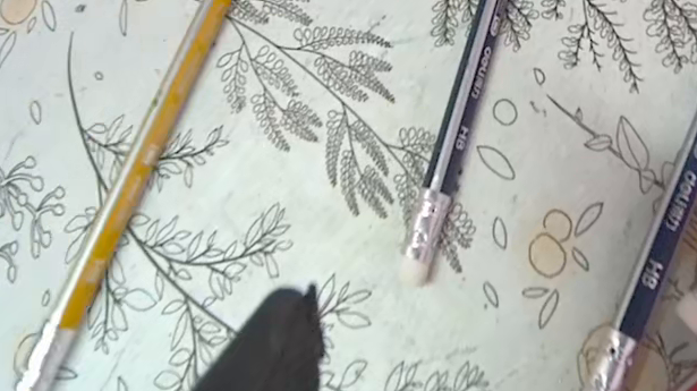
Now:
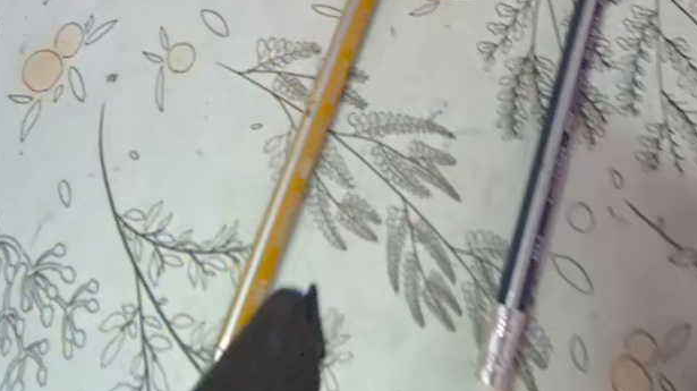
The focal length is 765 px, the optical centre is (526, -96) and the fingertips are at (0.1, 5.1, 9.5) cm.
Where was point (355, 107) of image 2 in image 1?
[301, 23]
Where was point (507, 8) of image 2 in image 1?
out of view
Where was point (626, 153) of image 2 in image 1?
[548, 53]
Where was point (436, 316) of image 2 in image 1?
[370, 205]
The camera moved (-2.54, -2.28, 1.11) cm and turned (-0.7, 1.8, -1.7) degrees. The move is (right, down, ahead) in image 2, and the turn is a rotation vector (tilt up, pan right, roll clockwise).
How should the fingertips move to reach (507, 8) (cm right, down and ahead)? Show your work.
Match in image 1: out of view, so can't triangulate
Depth by eye ≈ 20.4 cm
Right of the camera ≈ -0.5 cm
Down from the camera ≈ 2.6 cm
From the fingertips = (right, down, depth) - fingertips = (-0.5, 2.6, 20.4) - (0.1, 5.1, 9.5) = (-0.6, -2.5, 10.9) cm
Would the fingertips close on that exact spot? no
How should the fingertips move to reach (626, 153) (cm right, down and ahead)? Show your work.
Match in image 1: (548, 53)
Lens distortion: small
Without the rotation = (548, 53) rotated by (0.7, -1.8, 1.7) degrees = (520, 44)
Parallax in y = 44 - 153 = -109 px
Pixels from centre = 44 - (-96) = 140 px
Depth = (focal length × move down - pixels from centre × move ahead) / parallax = (765 × (-2.28) - 140 × 1.11) / (-109) = (-1744.2 - 155.4) / (-109) = -1899.6 / (-109) = 17.4 cm
Right of the camera ≈ 2.3 cm
Down from the camera ≈ 5.3 cm
From the fingertips = (right, down, depth) - fingertips = (2.3, 5.3, 17.4) - (0.1, 5.1, 9.5) = (2.2, 0.2, 7.9) cm
Would the fingertips close on that exact spot? no
